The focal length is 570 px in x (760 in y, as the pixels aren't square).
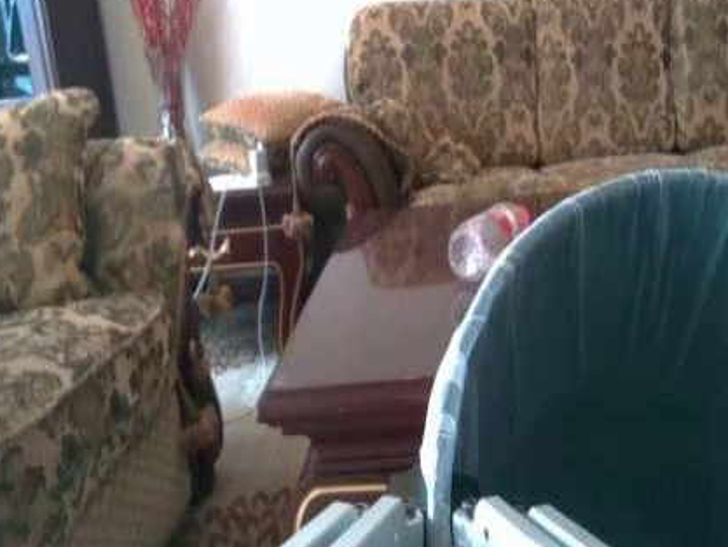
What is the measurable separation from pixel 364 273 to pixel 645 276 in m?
0.668

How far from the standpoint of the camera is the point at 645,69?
7.184 ft

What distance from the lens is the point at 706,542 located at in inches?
10.15

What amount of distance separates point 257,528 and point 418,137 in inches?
42.39

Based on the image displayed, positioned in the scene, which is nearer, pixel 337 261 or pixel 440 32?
pixel 337 261

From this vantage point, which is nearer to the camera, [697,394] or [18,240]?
[697,394]

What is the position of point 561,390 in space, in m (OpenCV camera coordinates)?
(0.087, 0.038, 0.242)

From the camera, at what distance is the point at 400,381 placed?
0.563 metres

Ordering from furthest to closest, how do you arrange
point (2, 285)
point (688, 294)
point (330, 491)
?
1. point (2, 285)
2. point (330, 491)
3. point (688, 294)

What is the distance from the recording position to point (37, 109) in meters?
1.269

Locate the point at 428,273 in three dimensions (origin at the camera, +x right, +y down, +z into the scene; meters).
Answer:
(0.099, 0.000, 0.855)

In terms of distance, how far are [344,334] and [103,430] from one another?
0.494 meters

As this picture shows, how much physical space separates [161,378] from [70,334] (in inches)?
7.69

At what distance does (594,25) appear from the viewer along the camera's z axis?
221.0cm

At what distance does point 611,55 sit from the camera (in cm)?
220.1

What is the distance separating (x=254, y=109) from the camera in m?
2.232

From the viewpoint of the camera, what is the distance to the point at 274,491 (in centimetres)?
146.0

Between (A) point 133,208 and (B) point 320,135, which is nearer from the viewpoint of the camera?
(A) point 133,208

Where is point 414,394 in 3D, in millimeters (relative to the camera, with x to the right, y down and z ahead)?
(51, 89, 557)

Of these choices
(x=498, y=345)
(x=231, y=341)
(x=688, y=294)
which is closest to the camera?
(x=498, y=345)

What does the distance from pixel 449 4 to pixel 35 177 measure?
1.617 metres

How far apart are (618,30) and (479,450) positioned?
2.335 meters

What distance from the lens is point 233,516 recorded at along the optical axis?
1385 mm
